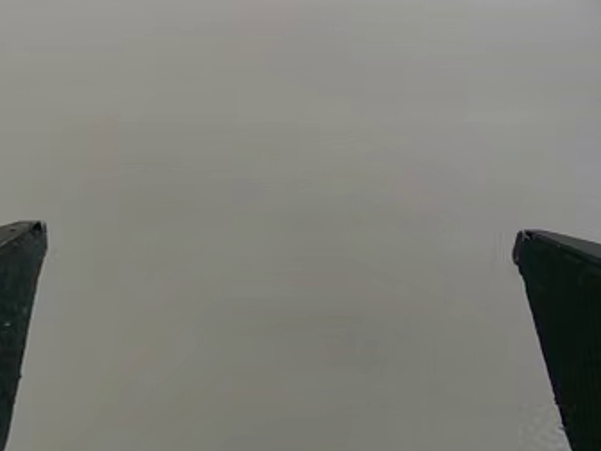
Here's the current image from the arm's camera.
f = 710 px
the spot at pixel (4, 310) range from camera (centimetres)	8.2
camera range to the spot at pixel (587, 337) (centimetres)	8.7
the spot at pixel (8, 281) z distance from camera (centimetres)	8.5
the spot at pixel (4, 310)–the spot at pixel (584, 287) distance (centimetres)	7.0
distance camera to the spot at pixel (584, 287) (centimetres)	8.9
